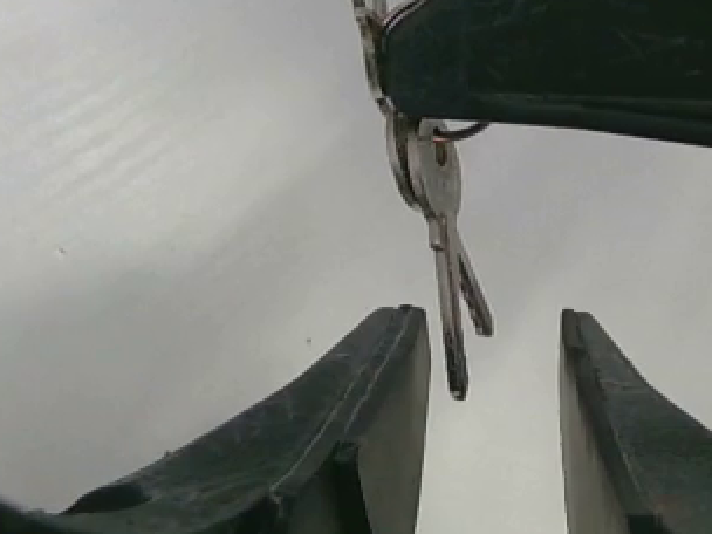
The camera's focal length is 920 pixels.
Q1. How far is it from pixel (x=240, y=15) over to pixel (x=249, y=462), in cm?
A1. About 21.0cm apart.

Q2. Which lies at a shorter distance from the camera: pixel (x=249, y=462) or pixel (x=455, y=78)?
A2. pixel (x=249, y=462)

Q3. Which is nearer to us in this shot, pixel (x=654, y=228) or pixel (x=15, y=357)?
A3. The nearer one is pixel (x=15, y=357).

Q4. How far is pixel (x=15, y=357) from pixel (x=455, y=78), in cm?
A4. About 13.3cm.

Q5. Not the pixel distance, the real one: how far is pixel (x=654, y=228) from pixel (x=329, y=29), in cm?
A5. approx 15.4cm

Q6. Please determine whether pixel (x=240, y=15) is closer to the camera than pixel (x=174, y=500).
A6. Nope

